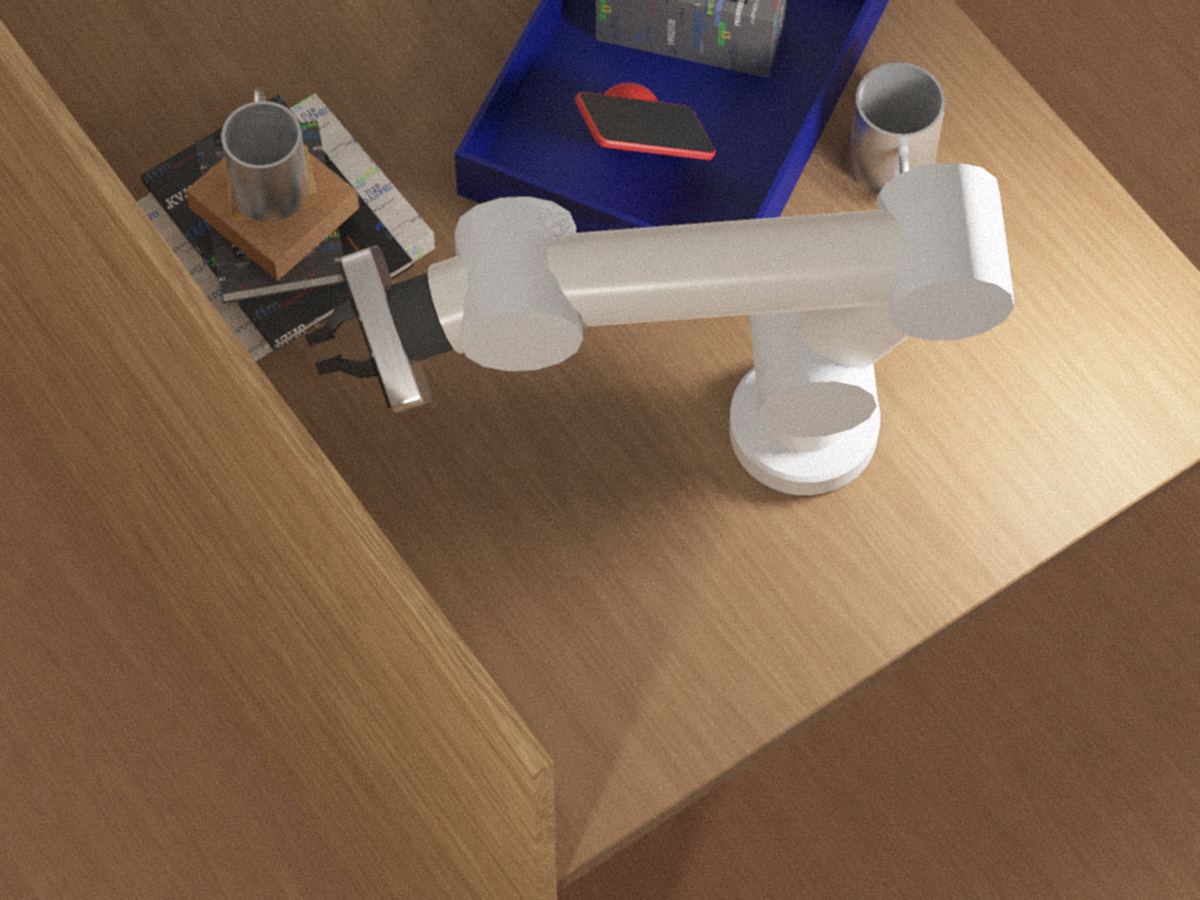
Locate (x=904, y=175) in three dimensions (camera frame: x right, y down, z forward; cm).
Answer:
(26.4, -23.8, 295.6)

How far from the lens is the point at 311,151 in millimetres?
3321

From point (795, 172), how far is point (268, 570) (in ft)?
2.115

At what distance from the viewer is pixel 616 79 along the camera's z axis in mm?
3430

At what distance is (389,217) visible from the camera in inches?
130.77

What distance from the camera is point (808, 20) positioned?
11.366ft

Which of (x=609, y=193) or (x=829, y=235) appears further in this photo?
(x=609, y=193)

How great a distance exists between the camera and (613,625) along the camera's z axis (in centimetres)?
315.3

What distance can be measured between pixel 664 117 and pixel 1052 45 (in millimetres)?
1243

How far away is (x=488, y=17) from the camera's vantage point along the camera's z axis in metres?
3.469

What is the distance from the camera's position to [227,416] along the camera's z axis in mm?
3059

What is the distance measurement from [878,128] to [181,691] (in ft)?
3.951

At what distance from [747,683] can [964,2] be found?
1593mm

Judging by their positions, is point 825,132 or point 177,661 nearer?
point 825,132

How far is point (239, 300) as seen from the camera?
326.3 cm

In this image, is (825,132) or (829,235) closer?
(829,235)

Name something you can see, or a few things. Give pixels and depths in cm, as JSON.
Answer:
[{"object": "mug", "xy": [895, 123], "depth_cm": 340.4}]

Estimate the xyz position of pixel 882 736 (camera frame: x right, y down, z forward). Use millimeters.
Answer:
(329, 334, 3979)
